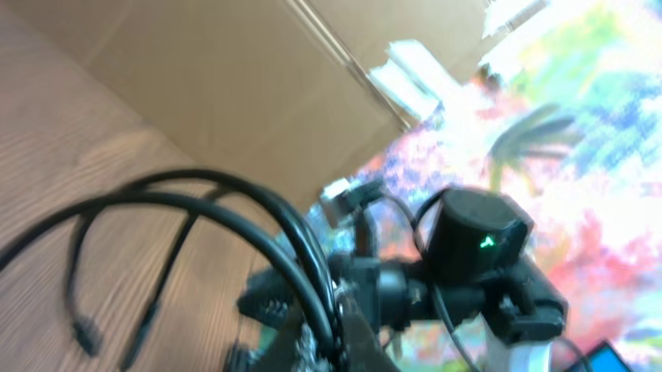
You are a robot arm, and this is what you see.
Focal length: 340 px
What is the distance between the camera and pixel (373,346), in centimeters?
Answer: Depth: 6.3 cm.
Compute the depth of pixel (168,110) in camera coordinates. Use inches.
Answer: Close to 30.2 in.
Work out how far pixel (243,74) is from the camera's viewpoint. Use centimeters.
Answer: Maybe 74.3 cm.
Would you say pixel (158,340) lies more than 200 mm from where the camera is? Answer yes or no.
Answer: yes
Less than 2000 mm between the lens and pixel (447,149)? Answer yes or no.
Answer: yes
